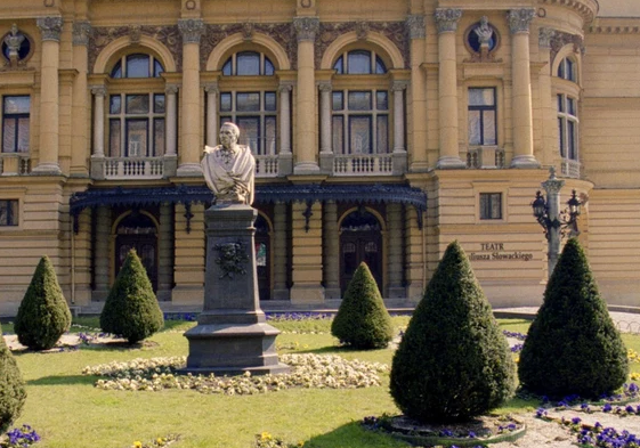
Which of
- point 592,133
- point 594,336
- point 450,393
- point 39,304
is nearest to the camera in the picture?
point 450,393

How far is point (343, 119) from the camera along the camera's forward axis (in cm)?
3806

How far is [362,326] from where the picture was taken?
2041 cm

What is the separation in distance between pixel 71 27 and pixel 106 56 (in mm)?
1941

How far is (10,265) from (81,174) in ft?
15.9

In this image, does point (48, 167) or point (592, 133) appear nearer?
point (48, 167)

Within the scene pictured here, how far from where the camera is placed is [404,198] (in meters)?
35.1

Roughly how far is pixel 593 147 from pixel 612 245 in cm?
474

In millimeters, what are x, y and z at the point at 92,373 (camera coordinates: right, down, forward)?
(-4451, 2928, 16405)

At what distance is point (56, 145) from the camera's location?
117 feet

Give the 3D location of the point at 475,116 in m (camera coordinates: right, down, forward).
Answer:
(6.70, -4.68, 37.27)

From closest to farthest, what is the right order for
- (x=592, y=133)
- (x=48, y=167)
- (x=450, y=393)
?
1. (x=450, y=393)
2. (x=48, y=167)
3. (x=592, y=133)

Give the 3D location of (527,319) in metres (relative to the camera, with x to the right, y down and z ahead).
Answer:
(7.12, 3.29, 29.97)

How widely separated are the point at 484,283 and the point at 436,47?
33.9 feet

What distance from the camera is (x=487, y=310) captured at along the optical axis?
37.0ft

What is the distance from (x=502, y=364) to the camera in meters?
10.9

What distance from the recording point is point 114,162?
3669 centimetres

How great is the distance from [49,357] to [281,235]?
60.8 feet

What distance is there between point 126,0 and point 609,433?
31.4 m

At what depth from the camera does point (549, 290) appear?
14.1 meters

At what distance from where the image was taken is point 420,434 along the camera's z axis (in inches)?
412

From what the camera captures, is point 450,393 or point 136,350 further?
point 136,350

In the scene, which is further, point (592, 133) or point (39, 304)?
point (592, 133)
